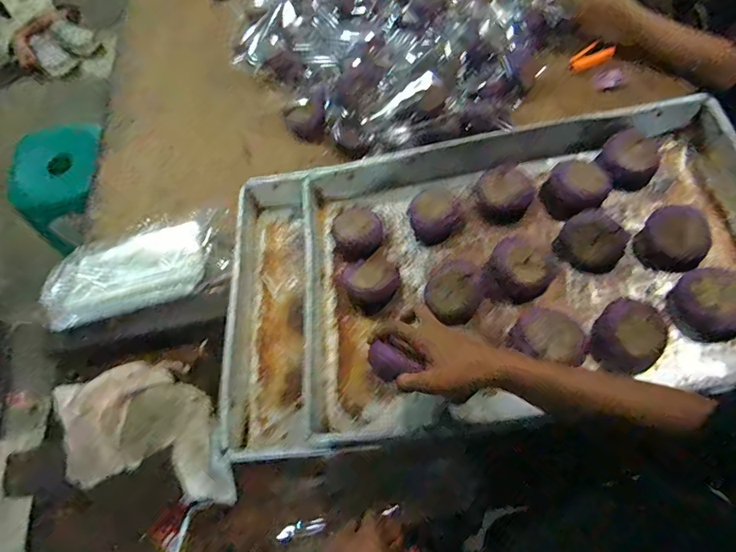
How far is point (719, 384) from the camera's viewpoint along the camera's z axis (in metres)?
0.431

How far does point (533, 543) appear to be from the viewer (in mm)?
491

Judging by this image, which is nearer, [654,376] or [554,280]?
[654,376]

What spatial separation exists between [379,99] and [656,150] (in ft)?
1.570

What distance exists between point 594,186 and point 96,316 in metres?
0.750

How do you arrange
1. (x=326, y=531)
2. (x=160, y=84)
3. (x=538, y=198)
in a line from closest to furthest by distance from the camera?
(x=326, y=531) → (x=538, y=198) → (x=160, y=84)

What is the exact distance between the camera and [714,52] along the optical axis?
2.607ft

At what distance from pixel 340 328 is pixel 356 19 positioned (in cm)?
63.3

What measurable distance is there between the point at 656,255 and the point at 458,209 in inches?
11.15

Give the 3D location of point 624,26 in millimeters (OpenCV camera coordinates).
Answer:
(528, -515, 863)

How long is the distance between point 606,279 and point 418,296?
0.262 meters

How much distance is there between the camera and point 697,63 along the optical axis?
82.6cm

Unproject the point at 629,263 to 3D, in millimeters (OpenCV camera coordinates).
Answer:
(360, -18, 577)

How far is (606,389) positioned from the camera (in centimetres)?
40.7

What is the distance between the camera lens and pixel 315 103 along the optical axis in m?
0.864

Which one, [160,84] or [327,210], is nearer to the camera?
[327,210]

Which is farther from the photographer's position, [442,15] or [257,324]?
[442,15]

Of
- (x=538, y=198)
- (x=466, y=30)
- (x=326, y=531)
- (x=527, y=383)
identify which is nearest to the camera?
(x=527, y=383)

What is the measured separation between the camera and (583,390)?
41.1 centimetres

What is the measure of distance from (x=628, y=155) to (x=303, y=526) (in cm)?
69.6

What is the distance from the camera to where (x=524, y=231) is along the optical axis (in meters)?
0.632

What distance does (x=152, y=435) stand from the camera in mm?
560

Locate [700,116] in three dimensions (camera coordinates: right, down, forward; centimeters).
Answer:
(49.2, -23.6, 61.0)
